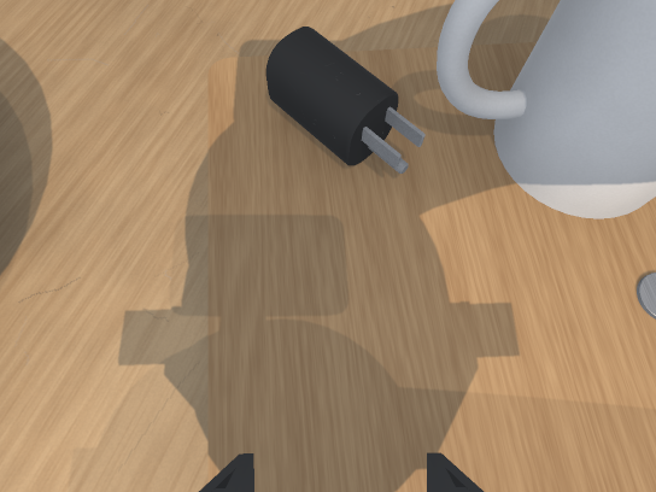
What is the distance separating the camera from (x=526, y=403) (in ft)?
0.451

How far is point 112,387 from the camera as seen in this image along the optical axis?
140 mm

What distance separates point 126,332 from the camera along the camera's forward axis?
14.7 centimetres

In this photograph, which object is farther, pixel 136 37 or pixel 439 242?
pixel 136 37

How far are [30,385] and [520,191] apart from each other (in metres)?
0.187

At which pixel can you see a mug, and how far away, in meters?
[601, 85], 0.123 meters

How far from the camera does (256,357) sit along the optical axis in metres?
0.142

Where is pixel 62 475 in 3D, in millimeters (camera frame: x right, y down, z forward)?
(-80, 69, 129)

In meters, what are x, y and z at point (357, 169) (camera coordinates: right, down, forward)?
(0.012, -0.030, 0.173)

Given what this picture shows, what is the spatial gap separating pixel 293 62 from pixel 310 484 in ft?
0.457

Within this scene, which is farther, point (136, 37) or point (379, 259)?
point (136, 37)

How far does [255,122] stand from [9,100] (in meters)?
0.104

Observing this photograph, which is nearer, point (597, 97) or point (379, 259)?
point (597, 97)

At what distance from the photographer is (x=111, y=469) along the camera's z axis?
0.426 feet

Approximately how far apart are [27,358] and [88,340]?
19 mm

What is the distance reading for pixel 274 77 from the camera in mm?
162

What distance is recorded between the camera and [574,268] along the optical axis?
0.157m

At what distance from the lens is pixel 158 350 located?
0.475 ft

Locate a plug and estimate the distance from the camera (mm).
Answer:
(337,99), 149 mm
